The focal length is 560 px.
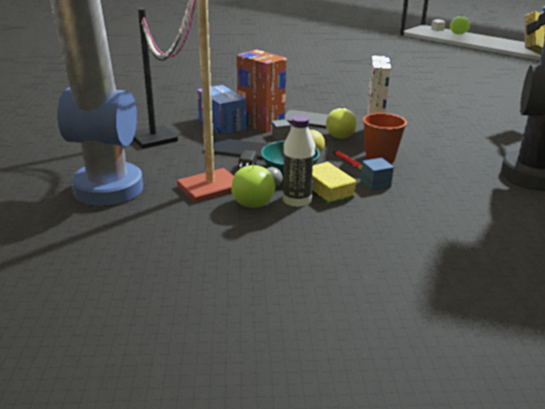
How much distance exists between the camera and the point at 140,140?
124.4 centimetres

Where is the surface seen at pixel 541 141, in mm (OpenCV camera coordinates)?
(511, -120, 1075)

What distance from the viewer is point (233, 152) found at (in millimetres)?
1213

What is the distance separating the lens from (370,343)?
0.722 meters

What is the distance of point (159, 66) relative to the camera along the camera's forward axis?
180.7 centimetres

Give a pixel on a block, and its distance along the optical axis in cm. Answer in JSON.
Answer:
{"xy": [377, 174], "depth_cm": 107.1}

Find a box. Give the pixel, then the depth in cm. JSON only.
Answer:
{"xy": [225, 110], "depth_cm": 129.4}

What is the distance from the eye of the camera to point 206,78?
3.181 feet

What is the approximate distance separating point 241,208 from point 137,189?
0.651 ft

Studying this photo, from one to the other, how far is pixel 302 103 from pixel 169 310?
2.896ft

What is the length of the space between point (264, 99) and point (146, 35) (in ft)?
0.980

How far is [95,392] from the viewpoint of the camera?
0.644 m

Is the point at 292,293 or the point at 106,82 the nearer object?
the point at 292,293

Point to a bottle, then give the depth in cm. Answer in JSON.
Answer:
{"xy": [298, 163], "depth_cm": 98.6}

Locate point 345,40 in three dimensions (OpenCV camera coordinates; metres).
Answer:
(0.278, -0.628, 2.153)

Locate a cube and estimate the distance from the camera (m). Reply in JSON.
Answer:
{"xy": [281, 129], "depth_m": 1.287}

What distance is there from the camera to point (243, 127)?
134.1cm

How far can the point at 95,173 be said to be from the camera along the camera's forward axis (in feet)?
3.311

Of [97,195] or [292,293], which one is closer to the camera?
[292,293]

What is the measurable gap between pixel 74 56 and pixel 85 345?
457mm

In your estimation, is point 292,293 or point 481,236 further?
point 481,236
